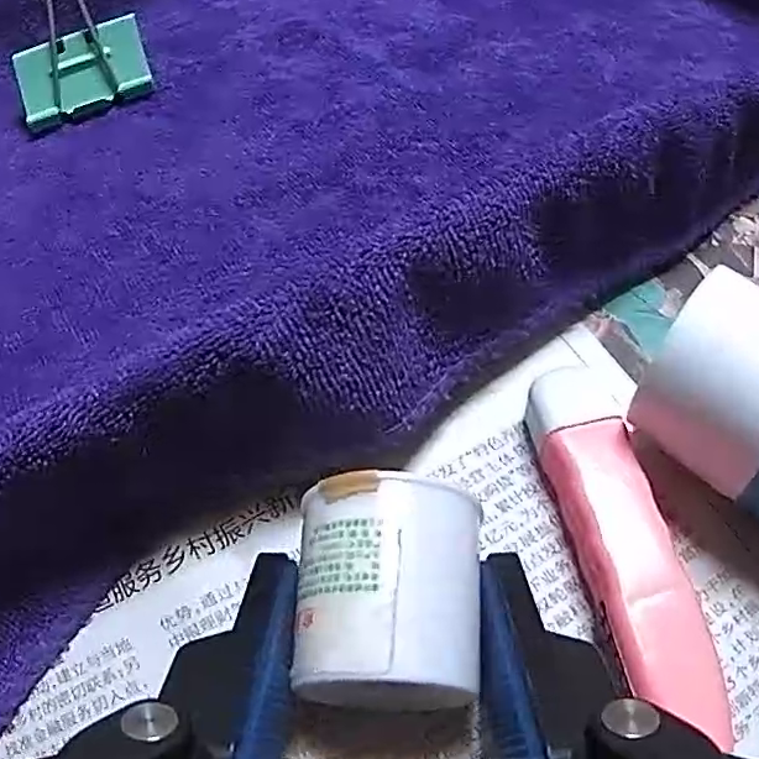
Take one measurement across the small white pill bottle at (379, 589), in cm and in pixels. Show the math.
Real size ≈ 2.5 cm
Edges: (300, 585), (479, 596)
Size in the image = √((479 − 300)² + (596 − 585)²) = 179 px
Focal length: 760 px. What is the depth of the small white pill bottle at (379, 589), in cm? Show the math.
Distance from the camera = focal length × real size ÷ size in the image = 760 × 2.5 ÷ 179 = 10.6 cm
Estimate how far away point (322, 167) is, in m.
0.190
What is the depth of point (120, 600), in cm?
12.9
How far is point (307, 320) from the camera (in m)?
0.119
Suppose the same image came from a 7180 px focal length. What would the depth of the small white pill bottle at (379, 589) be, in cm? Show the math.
Distance from the camera = focal length × real size ÷ size in the image = 7180 × 2.5 ÷ 179 = 100.3 cm
